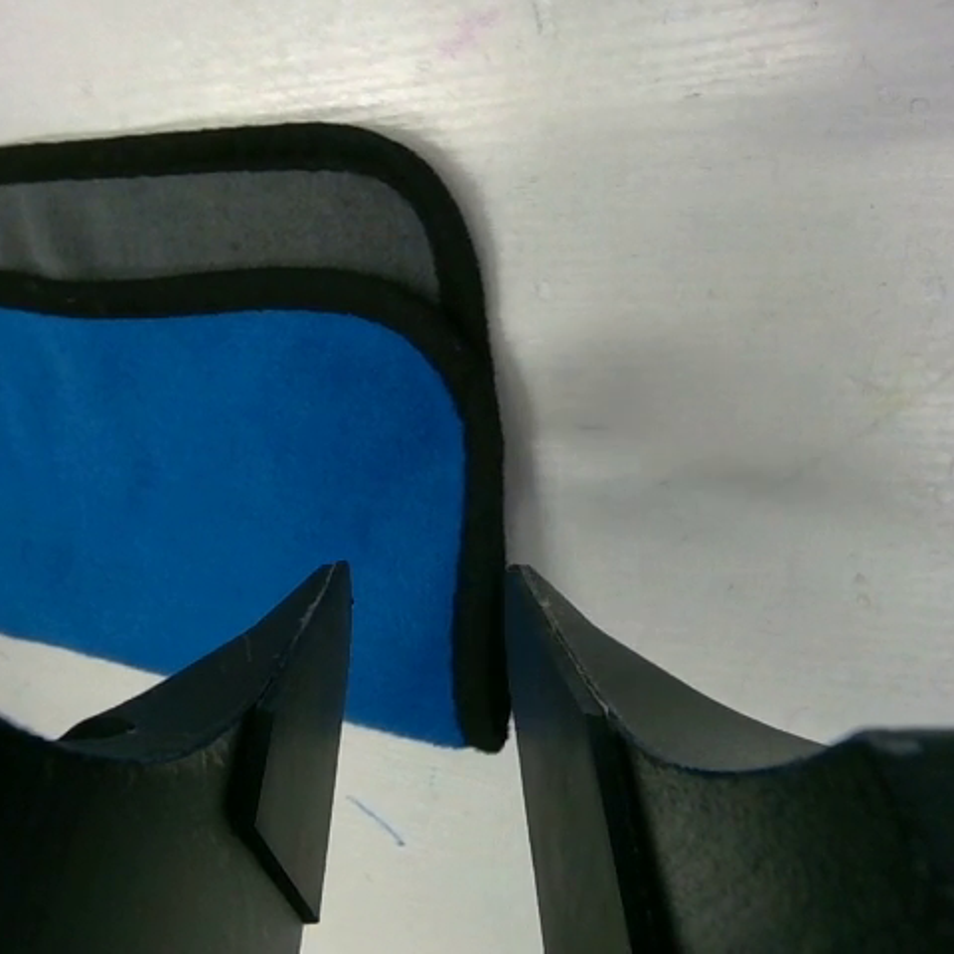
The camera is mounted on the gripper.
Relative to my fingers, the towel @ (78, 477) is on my left.
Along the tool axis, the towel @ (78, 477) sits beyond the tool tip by 7.2 cm.
